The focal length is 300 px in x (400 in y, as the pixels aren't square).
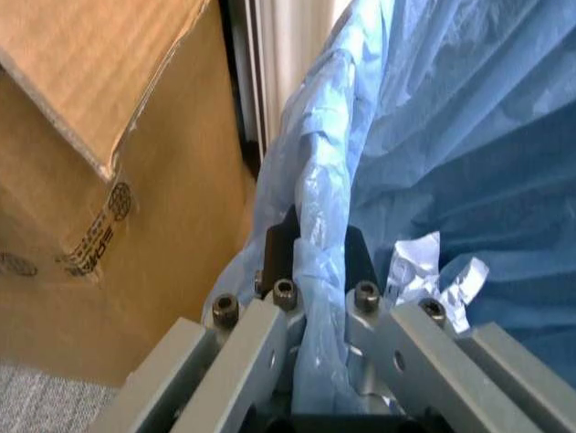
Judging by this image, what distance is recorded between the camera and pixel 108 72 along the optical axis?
0.15m

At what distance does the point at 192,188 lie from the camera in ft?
1.22

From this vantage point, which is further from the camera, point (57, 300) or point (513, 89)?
point (57, 300)

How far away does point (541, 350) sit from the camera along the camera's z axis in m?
0.21

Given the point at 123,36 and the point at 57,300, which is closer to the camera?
the point at 123,36

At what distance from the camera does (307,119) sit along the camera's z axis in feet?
0.37

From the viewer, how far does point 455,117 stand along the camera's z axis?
20.2 cm

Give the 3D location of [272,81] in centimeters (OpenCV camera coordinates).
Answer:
(-2.4, -15.6, 45.7)

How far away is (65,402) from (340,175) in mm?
563

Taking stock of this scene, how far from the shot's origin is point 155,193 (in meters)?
0.30

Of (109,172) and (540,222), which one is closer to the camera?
(109,172)

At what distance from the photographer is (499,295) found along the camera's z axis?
0.23 m

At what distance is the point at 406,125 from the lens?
0.21 metres

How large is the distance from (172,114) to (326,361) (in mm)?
286

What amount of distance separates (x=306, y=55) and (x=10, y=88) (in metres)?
0.33

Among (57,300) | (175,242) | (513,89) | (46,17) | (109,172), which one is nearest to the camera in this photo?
(46,17)

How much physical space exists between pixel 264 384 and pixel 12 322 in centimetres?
35.2

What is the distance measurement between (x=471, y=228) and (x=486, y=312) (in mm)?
52

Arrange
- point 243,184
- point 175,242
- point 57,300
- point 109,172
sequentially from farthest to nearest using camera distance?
point 243,184 > point 175,242 > point 57,300 > point 109,172

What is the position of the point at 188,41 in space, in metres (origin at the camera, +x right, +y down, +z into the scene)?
(-0.111, -0.147, 0.328)

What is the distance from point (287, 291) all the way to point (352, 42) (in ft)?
0.29

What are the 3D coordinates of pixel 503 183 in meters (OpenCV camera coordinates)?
(0.155, -0.018, 0.213)

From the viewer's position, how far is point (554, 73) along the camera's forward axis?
0.560 ft
